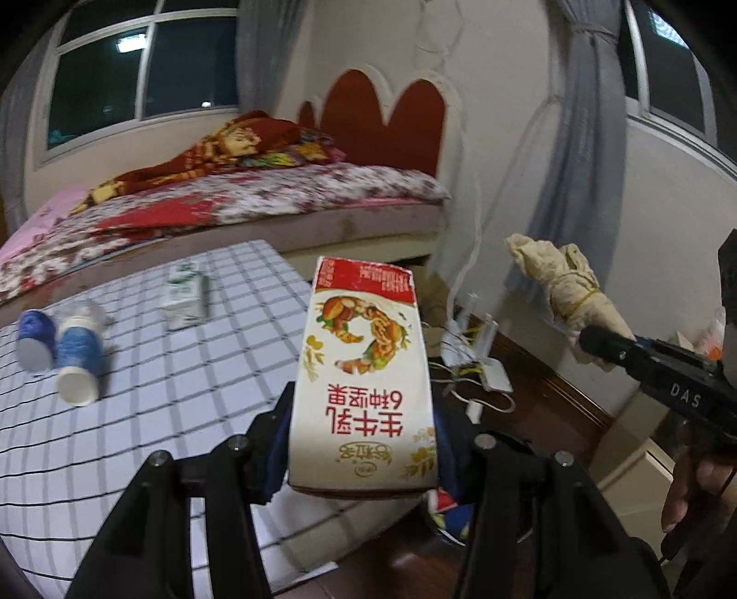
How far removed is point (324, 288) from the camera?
0.416 feet

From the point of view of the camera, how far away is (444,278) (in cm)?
112.6

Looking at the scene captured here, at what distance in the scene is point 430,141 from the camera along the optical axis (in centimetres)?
90.2

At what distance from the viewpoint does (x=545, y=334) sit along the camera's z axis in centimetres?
81.0

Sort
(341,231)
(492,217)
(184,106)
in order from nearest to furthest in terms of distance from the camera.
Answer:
(341,231) → (492,217) → (184,106)

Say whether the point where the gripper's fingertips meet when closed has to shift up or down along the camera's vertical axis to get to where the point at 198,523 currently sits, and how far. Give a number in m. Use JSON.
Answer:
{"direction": "down", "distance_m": 0.110}

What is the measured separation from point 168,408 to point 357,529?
0.636 ft

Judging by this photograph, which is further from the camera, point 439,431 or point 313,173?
point 313,173

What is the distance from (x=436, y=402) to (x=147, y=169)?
1.702m

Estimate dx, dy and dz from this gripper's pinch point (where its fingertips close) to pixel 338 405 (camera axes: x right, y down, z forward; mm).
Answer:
(-7, -3, -37)

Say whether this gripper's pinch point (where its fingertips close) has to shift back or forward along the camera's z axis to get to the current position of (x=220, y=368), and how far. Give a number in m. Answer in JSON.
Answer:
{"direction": "forward", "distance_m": 0.127}

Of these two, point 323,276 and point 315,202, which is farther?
point 315,202

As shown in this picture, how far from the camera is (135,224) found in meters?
0.432

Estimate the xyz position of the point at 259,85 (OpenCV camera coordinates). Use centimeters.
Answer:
(-69.2, -156.9, 137.4)

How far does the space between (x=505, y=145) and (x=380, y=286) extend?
0.936 m

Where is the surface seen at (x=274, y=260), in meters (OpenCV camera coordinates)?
(-0.151, -0.095, 0.476)

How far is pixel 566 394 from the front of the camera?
0.758 metres

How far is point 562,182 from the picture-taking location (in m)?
0.516

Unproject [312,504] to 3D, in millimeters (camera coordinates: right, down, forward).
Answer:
(-33, 129, 158)

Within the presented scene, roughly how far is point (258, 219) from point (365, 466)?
0.625 m

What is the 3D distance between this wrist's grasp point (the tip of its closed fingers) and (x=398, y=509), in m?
0.125

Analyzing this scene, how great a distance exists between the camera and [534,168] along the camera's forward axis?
67.5cm

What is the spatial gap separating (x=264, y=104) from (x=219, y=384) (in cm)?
205.7

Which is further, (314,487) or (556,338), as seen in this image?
(556,338)

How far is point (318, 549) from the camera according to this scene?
141 millimetres

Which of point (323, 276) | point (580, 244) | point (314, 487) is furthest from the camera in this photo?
point (580, 244)

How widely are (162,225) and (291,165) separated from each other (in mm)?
913
